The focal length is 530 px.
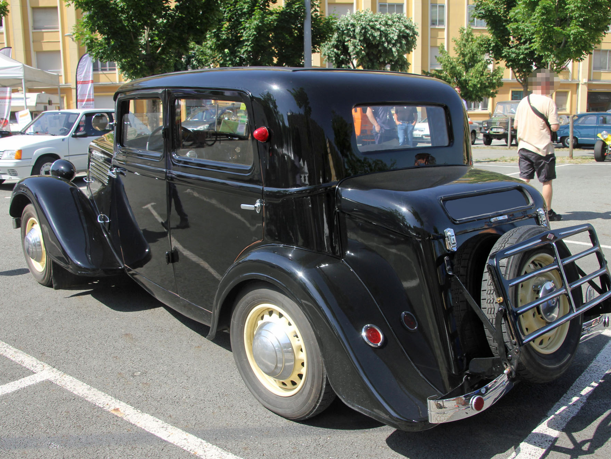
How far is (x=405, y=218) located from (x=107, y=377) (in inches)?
82.1

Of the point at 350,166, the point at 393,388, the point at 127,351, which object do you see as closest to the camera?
the point at 393,388

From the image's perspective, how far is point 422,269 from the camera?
7.71 ft

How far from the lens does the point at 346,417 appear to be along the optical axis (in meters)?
2.76

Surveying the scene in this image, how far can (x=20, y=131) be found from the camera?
1225cm

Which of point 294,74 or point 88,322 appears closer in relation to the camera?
point 294,74

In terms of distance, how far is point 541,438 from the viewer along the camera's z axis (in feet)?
8.39

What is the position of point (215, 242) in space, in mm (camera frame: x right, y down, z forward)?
(-536, 80, 3169)

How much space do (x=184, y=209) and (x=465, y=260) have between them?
1.76m

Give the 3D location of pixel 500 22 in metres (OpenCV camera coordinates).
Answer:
(8.33, -8.84, 22.72)

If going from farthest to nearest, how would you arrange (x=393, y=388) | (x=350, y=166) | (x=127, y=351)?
1. (x=127, y=351)
2. (x=350, y=166)
3. (x=393, y=388)

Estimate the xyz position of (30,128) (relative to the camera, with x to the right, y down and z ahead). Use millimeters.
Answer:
(-6232, -2287, 12049)

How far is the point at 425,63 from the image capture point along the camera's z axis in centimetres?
4214

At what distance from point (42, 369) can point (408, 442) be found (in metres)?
2.28

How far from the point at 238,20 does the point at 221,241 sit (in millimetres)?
16021

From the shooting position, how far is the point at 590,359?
11.1ft

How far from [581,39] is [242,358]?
1736 centimetres

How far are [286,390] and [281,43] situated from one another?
1675 cm

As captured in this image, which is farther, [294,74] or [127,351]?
[127,351]

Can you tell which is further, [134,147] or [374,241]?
[134,147]

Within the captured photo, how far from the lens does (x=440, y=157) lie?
3219 mm

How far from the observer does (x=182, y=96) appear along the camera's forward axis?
131 inches

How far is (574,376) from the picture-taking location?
316 centimetres
